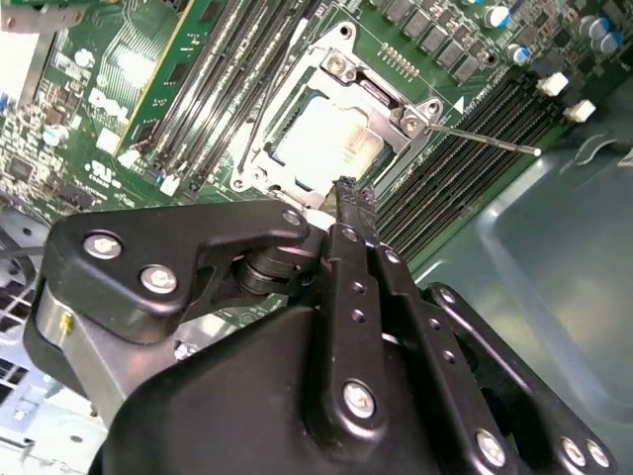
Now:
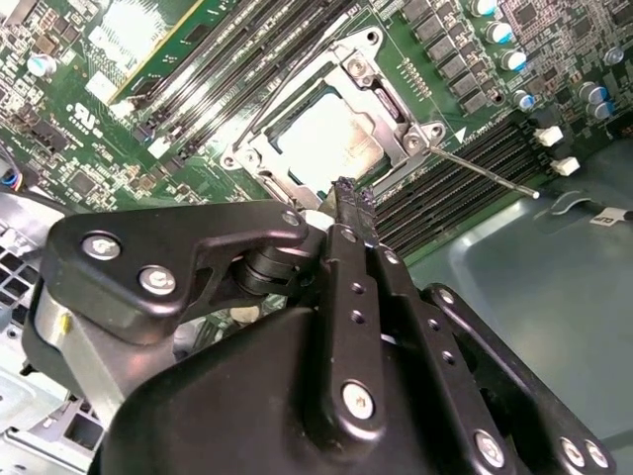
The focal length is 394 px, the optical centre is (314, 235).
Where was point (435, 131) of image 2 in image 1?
[432, 108]
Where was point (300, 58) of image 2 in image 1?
[280, 70]
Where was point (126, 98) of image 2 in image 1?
[129, 147]
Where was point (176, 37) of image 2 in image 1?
[159, 80]
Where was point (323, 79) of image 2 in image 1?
[307, 85]
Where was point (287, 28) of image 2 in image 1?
[261, 44]
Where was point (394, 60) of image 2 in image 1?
[372, 48]
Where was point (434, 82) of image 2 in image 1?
[419, 59]
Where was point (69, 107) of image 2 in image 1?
[87, 166]
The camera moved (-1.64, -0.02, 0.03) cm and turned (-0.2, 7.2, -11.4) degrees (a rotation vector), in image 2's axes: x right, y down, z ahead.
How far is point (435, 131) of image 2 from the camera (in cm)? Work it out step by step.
In image 1: (432, 108)
Lens distortion: small
Corrected for the turn = (432, 108) rotated by (0.2, -7.2, 11.4) degrees = (402, 131)
Shift in x = 402 - 435 = -33 px
Pixels from centre = 402 - 314 = 88 px
Depth = (focal length * move right - pixels from centre * move ahead) / shift = (394 * (-1.64) - 88 * 0.03) / (-33) = (-646.16 - 2.64) / (-33) = -648.8 / (-33) = 19.7 cm
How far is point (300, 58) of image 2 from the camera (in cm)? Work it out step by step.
In image 1: (280, 70)
Lens distortion: small
Corrected for the turn = (280, 70) rotated by (0.2, -7.2, 11.4) degrees = (264, 58)
Shift in x = 264 - 300 = -36 px
Pixels from centre = 264 - 314 = -50 px
Depth = (focal length * move right - pixels from centre * move ahead) / shift = (394 * (-1.64) - (-50) * 0.03) / (-36) = (-646.16 - (-1.5)) / (-36) = -644.66 / (-36) = 17.9 cm
